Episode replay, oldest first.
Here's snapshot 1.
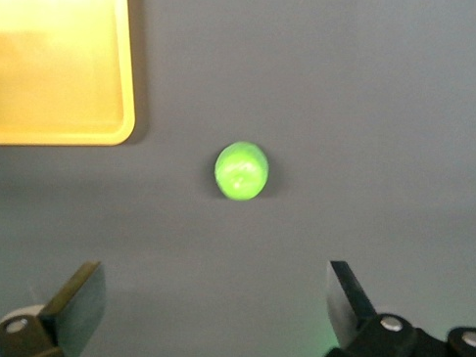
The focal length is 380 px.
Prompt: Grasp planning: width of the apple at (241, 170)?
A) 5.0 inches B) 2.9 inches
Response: B)

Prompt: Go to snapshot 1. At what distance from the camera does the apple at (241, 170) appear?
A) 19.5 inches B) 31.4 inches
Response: A)

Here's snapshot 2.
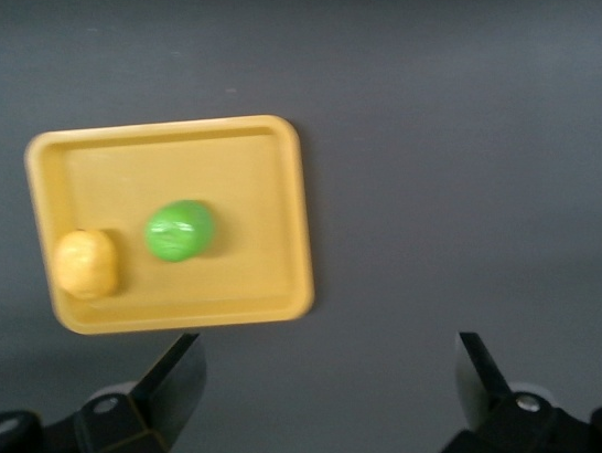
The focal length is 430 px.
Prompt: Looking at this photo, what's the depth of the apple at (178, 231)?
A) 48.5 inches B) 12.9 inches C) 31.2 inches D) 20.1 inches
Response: D)

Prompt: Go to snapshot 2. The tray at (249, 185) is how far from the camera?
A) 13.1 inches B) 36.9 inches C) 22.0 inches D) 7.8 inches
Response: C)

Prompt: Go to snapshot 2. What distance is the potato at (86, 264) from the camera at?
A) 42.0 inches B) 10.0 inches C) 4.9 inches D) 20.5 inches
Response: D)

